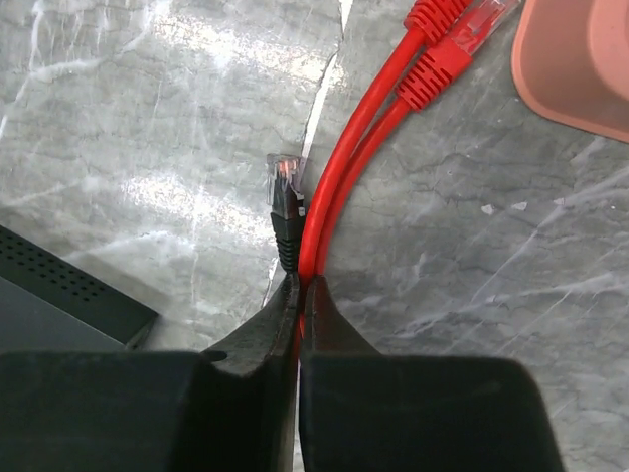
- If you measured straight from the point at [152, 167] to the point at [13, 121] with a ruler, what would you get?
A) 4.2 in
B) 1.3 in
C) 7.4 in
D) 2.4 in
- D
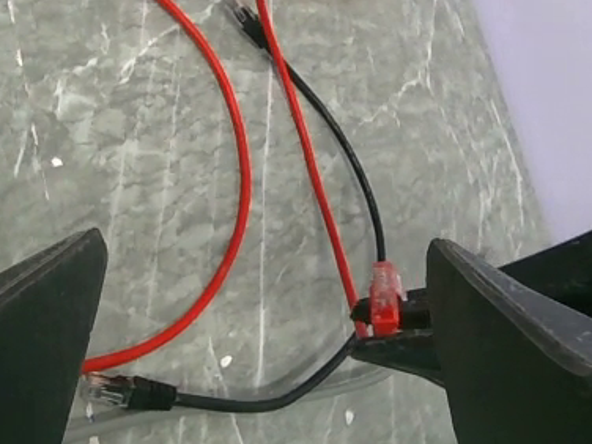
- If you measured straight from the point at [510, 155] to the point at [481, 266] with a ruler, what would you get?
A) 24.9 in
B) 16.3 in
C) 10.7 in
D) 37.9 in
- A
